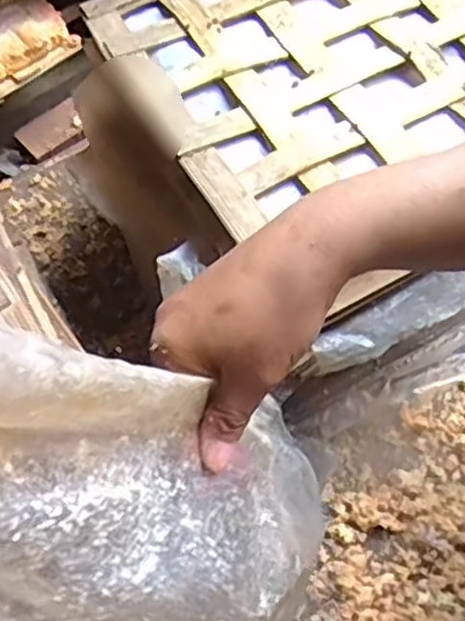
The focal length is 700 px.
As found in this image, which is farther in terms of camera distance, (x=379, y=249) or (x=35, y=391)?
(x=379, y=249)

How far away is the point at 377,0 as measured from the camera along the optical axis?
25.09 inches

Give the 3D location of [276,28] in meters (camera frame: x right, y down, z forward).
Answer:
(0.040, -0.260, 0.623)

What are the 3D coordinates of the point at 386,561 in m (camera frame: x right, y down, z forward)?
(0.137, 0.221, 0.627)

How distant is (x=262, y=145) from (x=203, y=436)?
0.30 meters

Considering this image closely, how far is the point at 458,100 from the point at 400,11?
120mm

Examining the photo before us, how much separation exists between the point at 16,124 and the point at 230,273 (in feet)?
2.31

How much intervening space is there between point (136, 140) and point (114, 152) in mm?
37

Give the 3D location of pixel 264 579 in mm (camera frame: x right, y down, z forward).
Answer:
(19, 155, 418)

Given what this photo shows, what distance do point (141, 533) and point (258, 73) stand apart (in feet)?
1.40

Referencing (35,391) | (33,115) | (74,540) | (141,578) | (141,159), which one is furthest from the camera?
(33,115)

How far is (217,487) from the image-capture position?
34.4 cm

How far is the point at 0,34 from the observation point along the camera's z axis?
788 mm

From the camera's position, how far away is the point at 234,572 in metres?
0.36

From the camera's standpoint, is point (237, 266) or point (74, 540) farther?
point (237, 266)

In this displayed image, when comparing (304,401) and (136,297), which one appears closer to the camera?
(304,401)

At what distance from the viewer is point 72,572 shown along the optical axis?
0.841 feet

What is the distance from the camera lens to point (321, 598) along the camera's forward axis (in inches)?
24.36

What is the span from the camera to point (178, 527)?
315 millimetres

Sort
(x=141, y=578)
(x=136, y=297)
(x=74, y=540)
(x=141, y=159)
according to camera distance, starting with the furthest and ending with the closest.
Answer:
(x=136, y=297) → (x=141, y=159) → (x=141, y=578) → (x=74, y=540)

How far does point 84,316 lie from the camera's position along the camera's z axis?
2.583ft

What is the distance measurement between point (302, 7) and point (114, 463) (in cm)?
50.9

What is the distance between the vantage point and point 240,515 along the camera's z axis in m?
0.36
